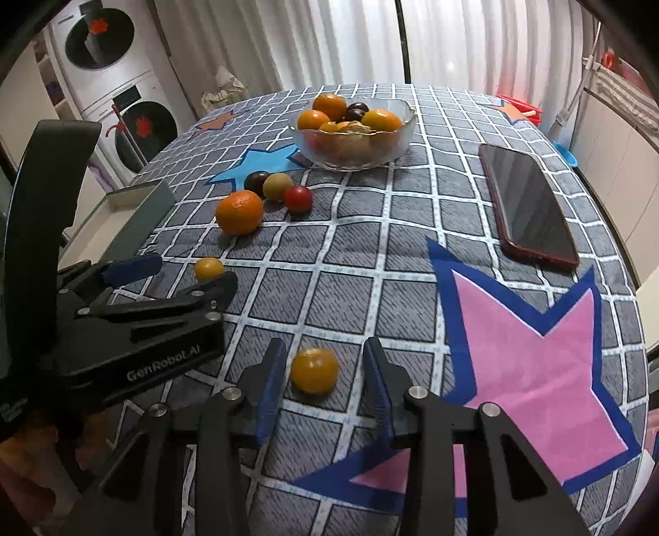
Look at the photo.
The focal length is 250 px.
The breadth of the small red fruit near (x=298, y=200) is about 0.024 m.
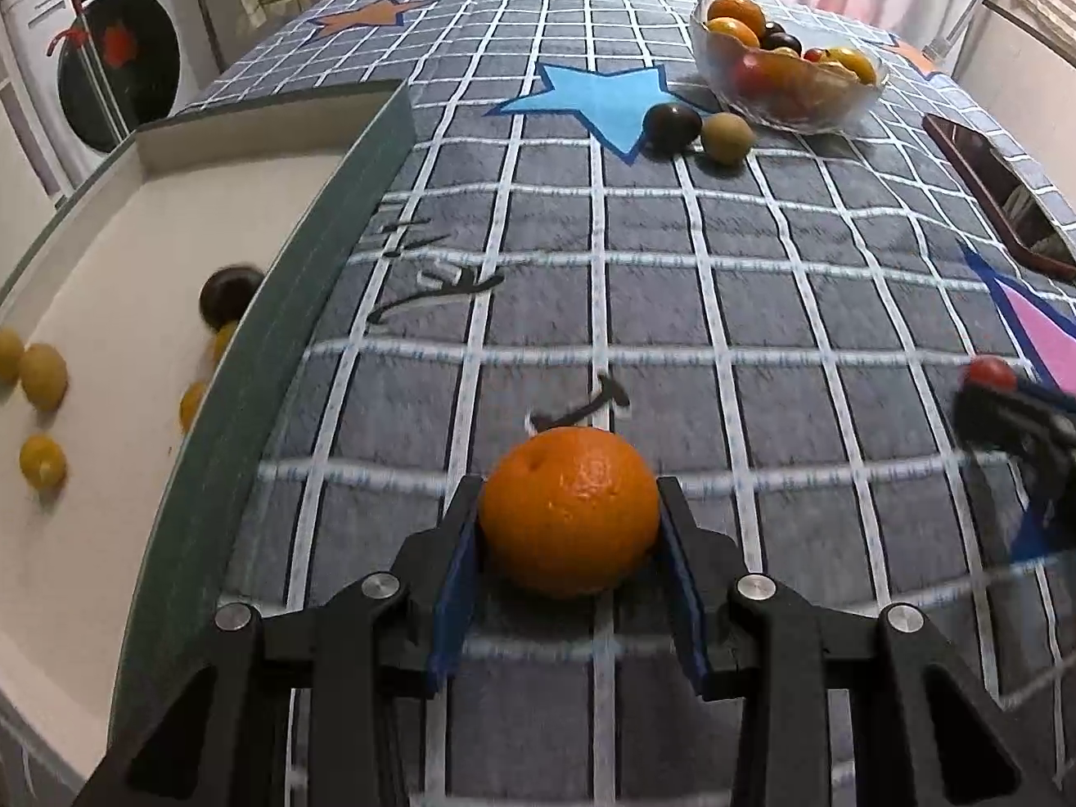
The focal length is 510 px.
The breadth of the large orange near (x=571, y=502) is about 0.036 m.
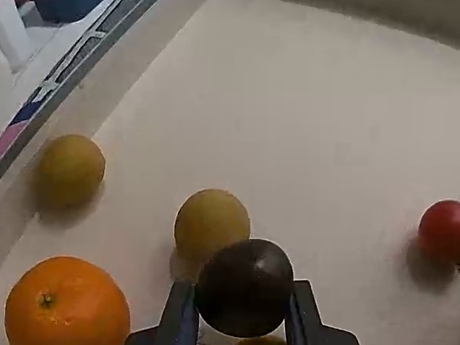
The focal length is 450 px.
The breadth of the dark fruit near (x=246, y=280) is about 0.024 m.
